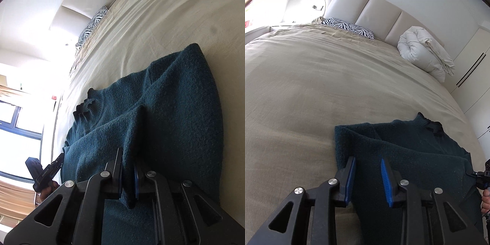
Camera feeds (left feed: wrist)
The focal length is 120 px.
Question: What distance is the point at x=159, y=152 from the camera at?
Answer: 10.5 centimeters

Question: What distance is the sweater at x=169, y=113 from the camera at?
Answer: 10.0 centimeters

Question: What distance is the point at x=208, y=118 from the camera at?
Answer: 6.8 centimeters

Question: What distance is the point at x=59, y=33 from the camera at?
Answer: 124.1 centimeters

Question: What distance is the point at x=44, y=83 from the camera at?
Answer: 193.6 centimeters

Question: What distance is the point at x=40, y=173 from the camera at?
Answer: 32.4 centimeters

